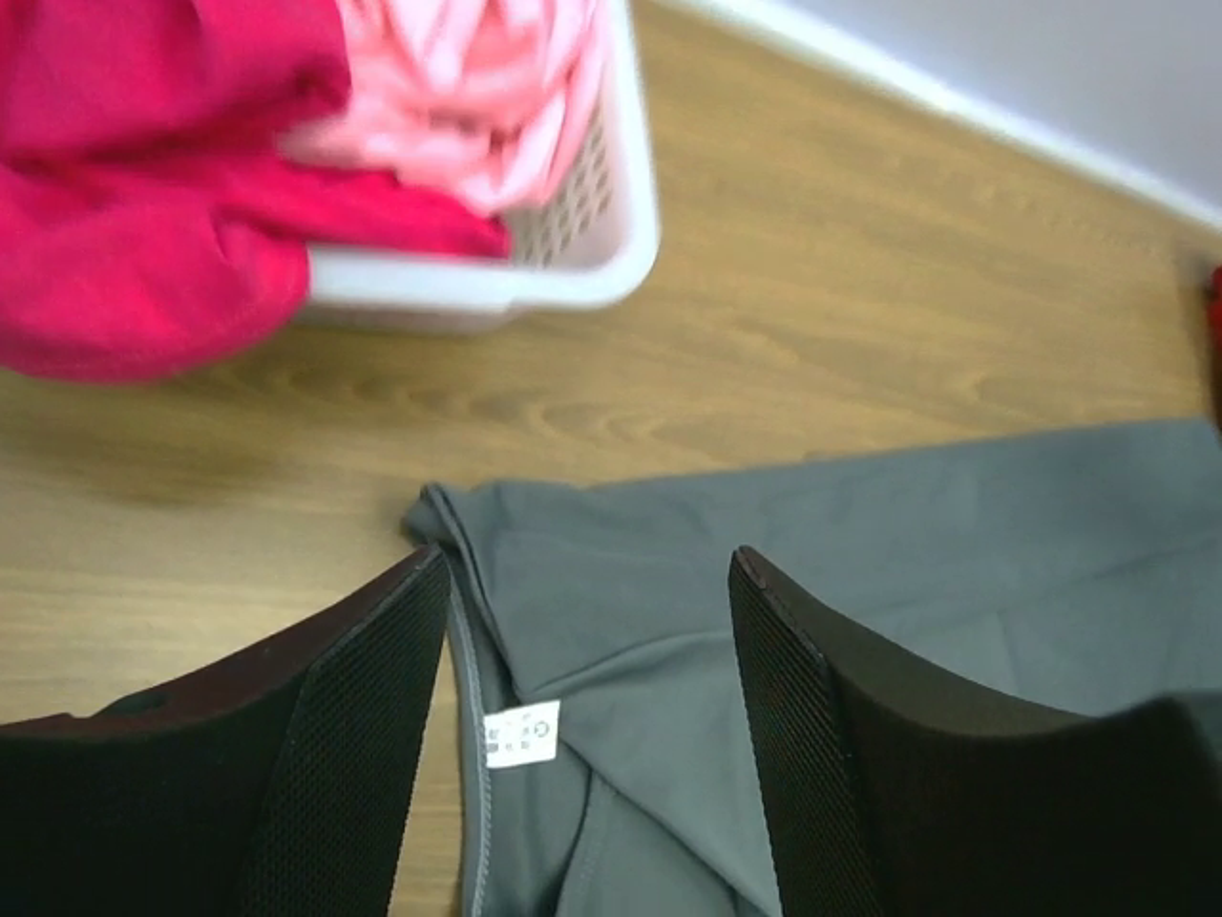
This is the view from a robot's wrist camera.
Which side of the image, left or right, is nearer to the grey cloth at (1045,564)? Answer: Right
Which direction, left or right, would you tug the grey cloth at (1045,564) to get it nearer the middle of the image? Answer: Left
